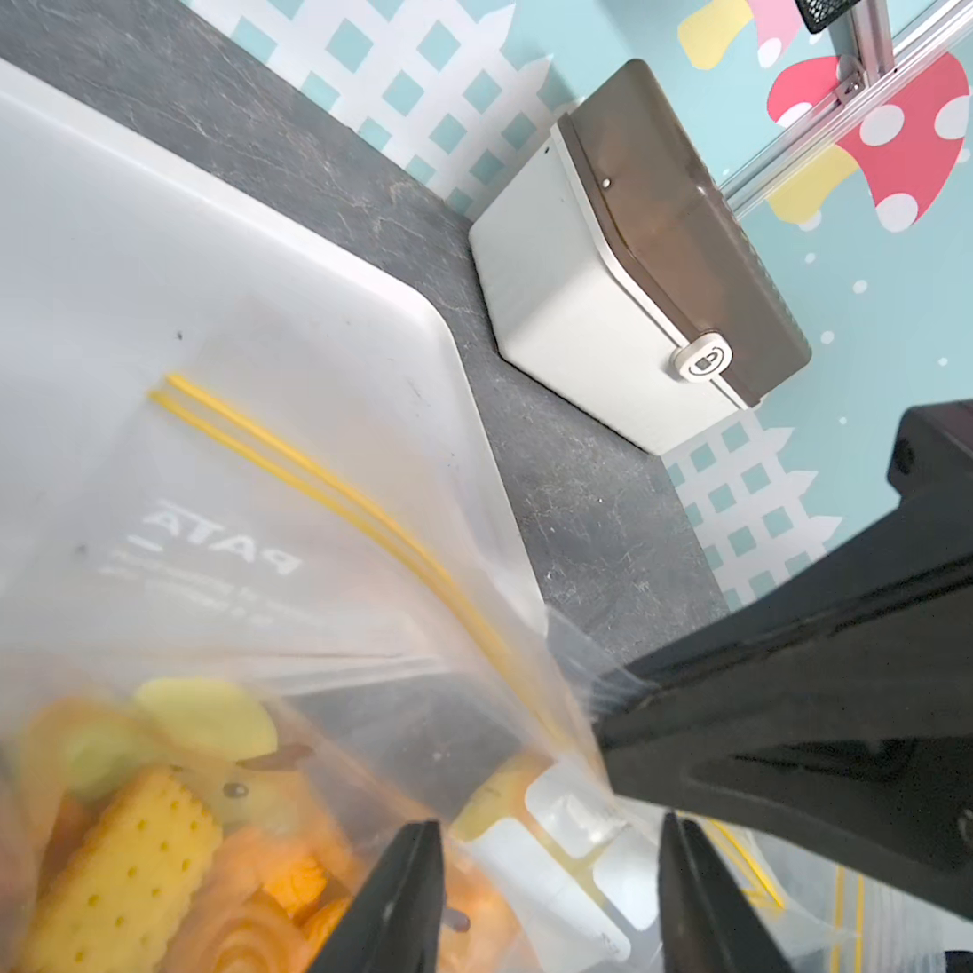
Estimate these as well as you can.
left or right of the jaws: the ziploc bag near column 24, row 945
Left.
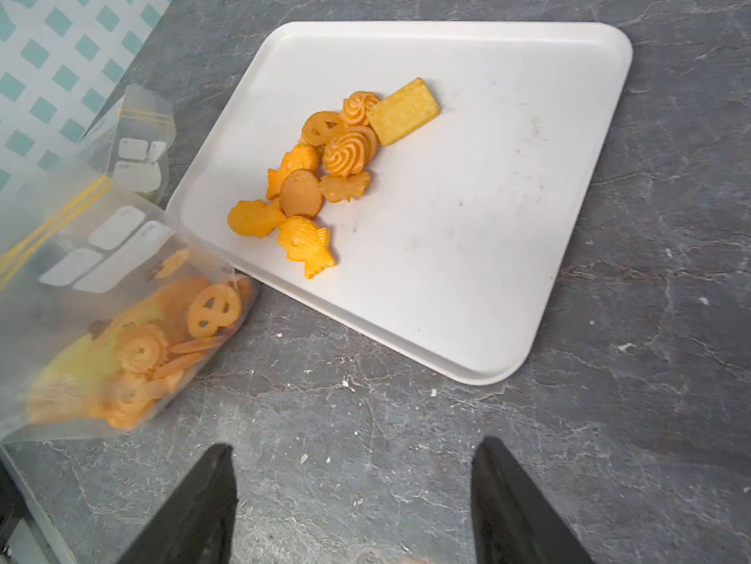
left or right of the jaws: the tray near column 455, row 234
Right.
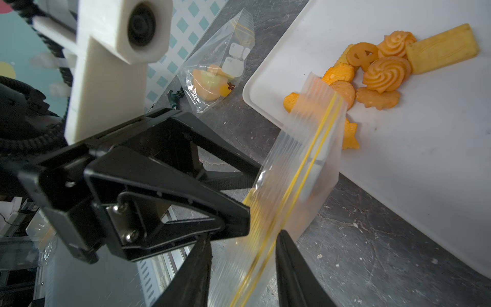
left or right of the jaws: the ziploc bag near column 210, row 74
Left.
